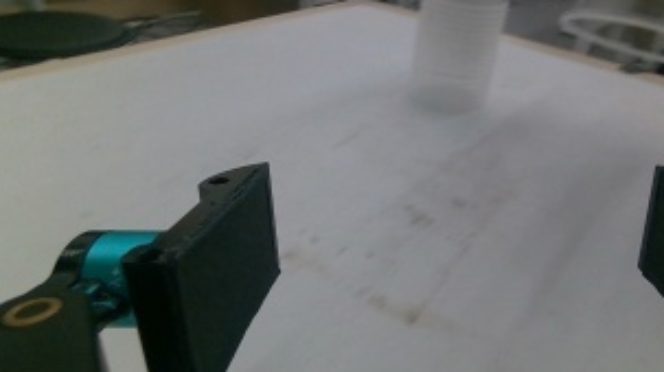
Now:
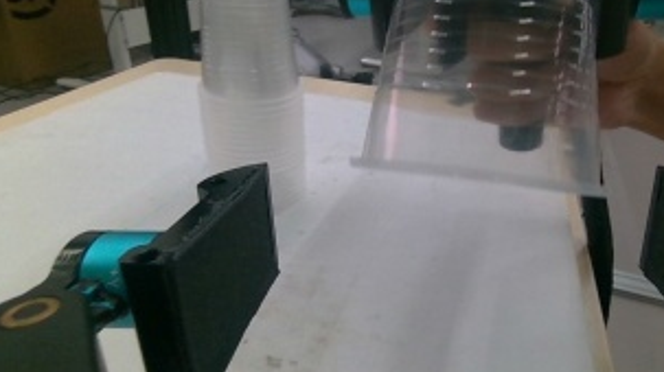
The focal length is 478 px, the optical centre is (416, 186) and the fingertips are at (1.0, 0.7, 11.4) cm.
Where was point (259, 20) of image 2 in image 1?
out of view
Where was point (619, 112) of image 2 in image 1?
out of view
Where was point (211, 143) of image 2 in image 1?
[420, 45]
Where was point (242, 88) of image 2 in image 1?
out of view
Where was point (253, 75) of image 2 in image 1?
out of view
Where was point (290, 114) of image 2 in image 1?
[493, 26]
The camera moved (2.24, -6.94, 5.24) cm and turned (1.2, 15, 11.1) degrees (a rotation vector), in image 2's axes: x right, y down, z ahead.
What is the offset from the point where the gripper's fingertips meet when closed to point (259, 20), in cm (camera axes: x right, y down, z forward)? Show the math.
Match in image 1: out of view, so can't triangulate
Estimated depth ~ 29.0 cm
Right of the camera = (x - centre x) * depth / focal length = (259 - 416) * 29.0 / 478 = -9.5 cm
Down from the camera = (y - centre y) * depth / focal length = (20 - 186) * 29.0 / 478 = -10.1 cm
From the fingertips = (right, down, depth) - fingertips = (-9.5, -10.1, 29.0) - (1.0, 0.7, 11.4) = (-10.5, -10.8, 17.6) cm
Between the fingers? no
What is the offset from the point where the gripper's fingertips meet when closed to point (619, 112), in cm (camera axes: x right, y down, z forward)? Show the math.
Match in image 1: out of view, so can't triangulate
Estimated depth ~ 27.2 cm
Right of the camera = (x - centre x) * depth / focal length = (619 - 416) * 27.2 / 478 = 11.6 cm
Down from the camera = (y - centre y) * depth / focal length = (112 - 186) * 27.2 / 478 = -4.2 cm
From the fingertips = (right, down, depth) - fingertips = (11.6, -4.2, 27.2) - (1.0, 0.7, 11.4) = (10.6, -4.9, 15.8) cm
Between the fingers? no
